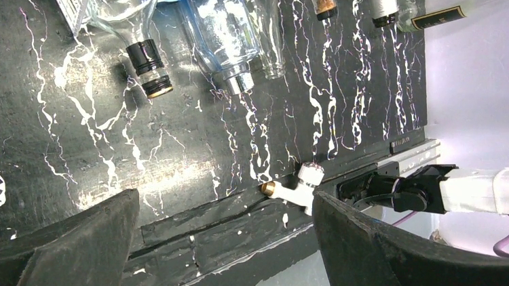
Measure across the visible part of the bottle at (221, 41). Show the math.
Actual size ~ 7.1 cm
Edges: (195, 50), (253, 32)
Size in the image = sqrt((253 - 195)**2 + (50 - 32)**2) = 61 px
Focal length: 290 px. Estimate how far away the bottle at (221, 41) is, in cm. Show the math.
Depth = focal length * actual size / size in the image = 290 * 7.1 / 61 = 33.8 cm
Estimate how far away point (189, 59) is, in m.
0.373
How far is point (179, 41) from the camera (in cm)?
36.5
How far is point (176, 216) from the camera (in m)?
0.392
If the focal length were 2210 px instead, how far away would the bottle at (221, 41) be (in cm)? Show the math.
Depth = focal length * actual size / size in the image = 2210 * 7.1 / 61 = 257.2 cm
